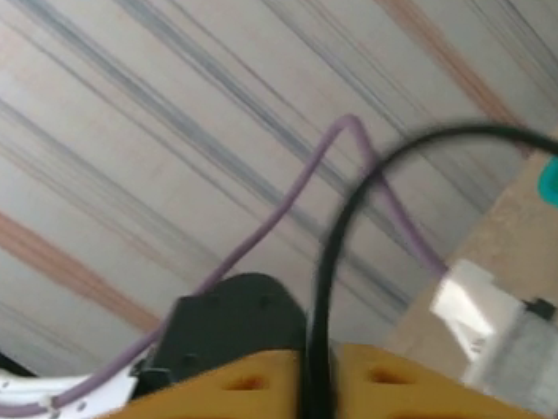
Along where the gripper points, the separation between its tips and the purple-grey hose at pixel (3, 411) is 215 mm.
The planar move that aligns the end effector with the purple-grey hose at pixel (3, 411) is 208 mm to the left and 264 mm down.
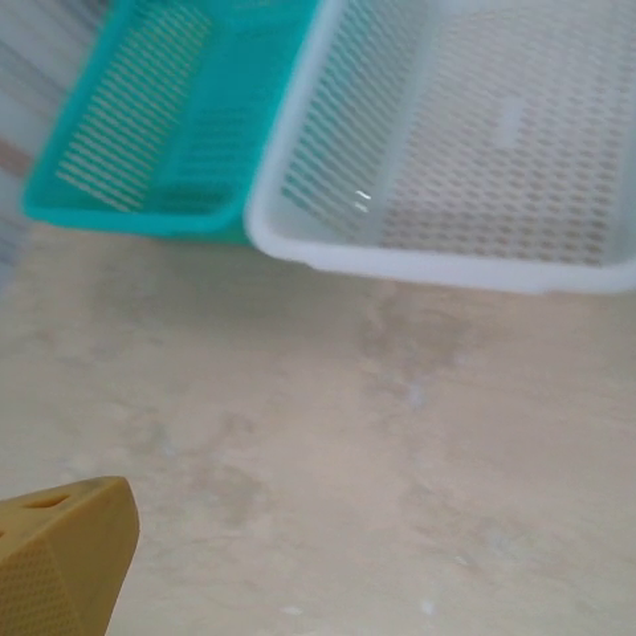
Along where the gripper points, the separation between its tips and the white basket at pixel (493, 145) is 363 mm.
The planar move that aligns the end effector with the white basket at pixel (493, 145) is 74 mm to the right and 7 mm up.
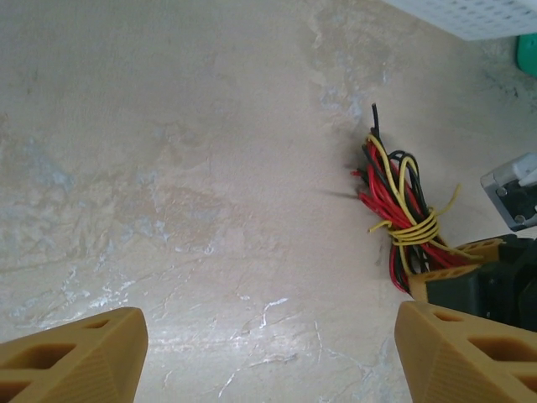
Along where the gripper points, the separation between its tips and the white basket at pixel (472, 20) is 239 mm.
The planar move that aligns the end effector with the white basket at pixel (472, 20) is 170 mm to the right and 87 mm up.
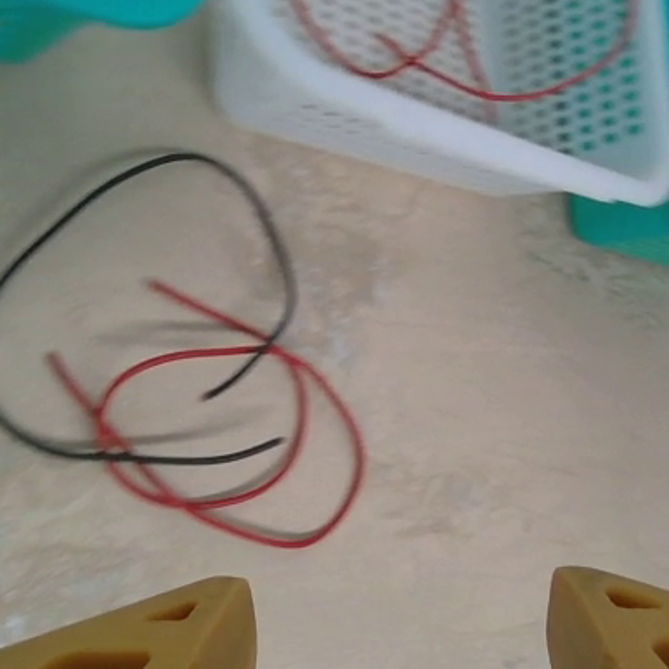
Along where the gripper points, the separation between its tips and the white basket at pixel (598, 141) is 338 mm.
The planar move that aligns the end effector with the white basket at pixel (598, 141) is 118 mm to the right and 11 mm up.
